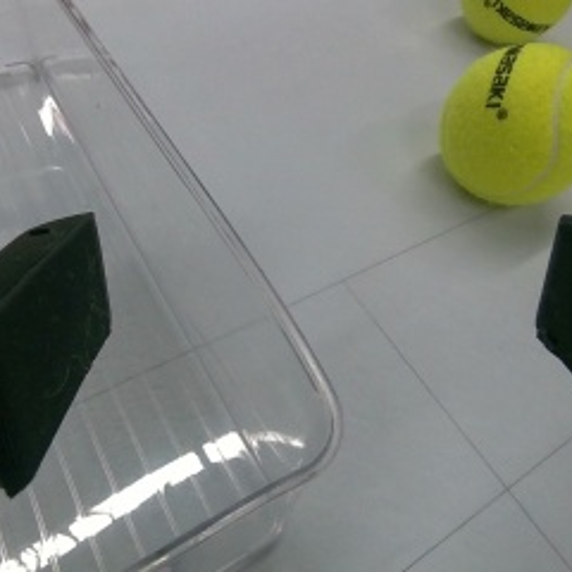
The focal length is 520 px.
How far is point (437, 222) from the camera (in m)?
0.22
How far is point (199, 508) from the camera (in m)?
0.15
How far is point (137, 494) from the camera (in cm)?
14.8
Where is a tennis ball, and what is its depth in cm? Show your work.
Position in the image: (527, 103)
Opposite edges: (525, 46), (525, 203)
Size in pixels = 203 − 46 = 157 px
True size ≈ 6.1 cm
Distance = focal length × true size ÷ size in pixels = 520 × 6.1 ÷ 157 = 20.2 cm
